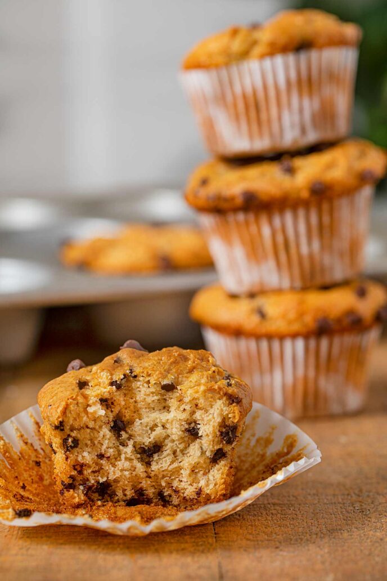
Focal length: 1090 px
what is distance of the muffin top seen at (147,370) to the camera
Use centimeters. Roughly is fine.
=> Roughly 34 centimeters.
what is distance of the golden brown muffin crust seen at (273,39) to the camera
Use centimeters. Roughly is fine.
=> Roughly 43 centimeters.
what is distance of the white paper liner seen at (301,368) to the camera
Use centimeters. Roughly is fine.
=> Roughly 47 centimeters.
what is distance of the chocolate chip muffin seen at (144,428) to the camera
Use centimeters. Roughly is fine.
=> Roughly 34 centimeters.
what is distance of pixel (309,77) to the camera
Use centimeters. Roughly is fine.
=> Roughly 44 centimeters.
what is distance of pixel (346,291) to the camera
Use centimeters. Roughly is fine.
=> Roughly 46 centimeters.
